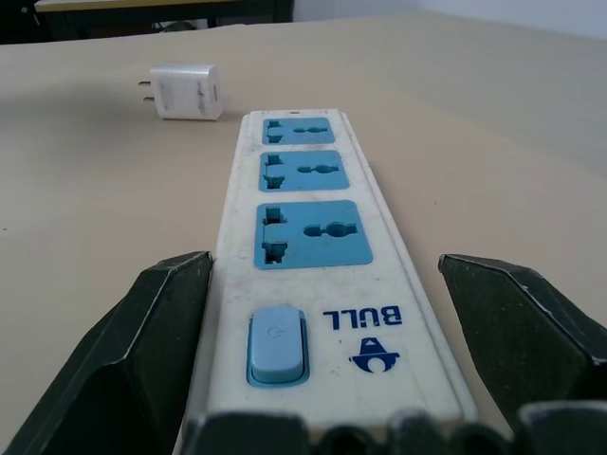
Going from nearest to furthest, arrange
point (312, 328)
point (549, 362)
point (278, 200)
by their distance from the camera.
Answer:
1. point (549, 362)
2. point (312, 328)
3. point (278, 200)

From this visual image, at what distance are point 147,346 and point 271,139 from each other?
128 mm

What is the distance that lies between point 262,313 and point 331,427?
0.092 feet

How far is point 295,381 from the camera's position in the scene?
7.4 centimetres

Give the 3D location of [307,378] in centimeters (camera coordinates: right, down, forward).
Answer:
(0.2, 3.0, 7.4)

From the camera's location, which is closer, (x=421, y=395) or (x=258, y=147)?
(x=421, y=395)

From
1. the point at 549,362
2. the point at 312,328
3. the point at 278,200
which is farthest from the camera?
the point at 278,200

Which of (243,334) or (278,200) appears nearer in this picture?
(243,334)

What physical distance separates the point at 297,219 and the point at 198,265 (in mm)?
38

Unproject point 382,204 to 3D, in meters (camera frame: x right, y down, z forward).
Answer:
(0.028, -0.008, 0.128)

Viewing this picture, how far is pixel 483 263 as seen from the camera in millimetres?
83

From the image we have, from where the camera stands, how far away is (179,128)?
0.288 meters

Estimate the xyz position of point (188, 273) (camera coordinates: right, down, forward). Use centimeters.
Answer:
(-2.5, 1.1, 8.5)

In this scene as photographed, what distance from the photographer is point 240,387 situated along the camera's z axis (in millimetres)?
72

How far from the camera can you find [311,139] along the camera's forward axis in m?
0.169

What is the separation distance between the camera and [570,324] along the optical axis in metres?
0.061

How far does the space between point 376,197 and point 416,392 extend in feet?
0.240

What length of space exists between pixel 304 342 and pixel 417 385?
0.95 inches

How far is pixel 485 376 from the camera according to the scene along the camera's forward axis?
82mm

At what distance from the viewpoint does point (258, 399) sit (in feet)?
0.232

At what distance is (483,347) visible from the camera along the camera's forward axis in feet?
0.271

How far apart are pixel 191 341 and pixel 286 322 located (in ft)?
0.071
